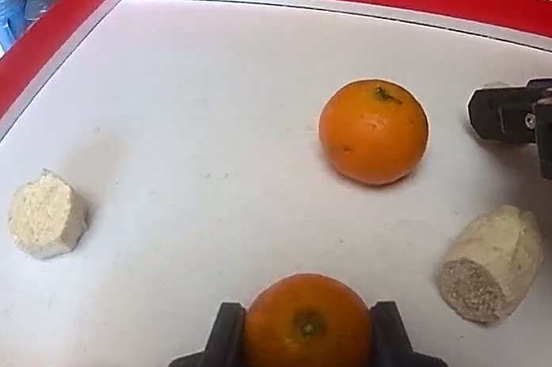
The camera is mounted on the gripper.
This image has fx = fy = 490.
Which side border of the image, left or right, has less space between it and the orange @ (374,130)?
A) left B) right
B) right
Is the claim 'the orange @ (374,130) is not on the left side of the photo' correct?
A) no B) yes
B) yes
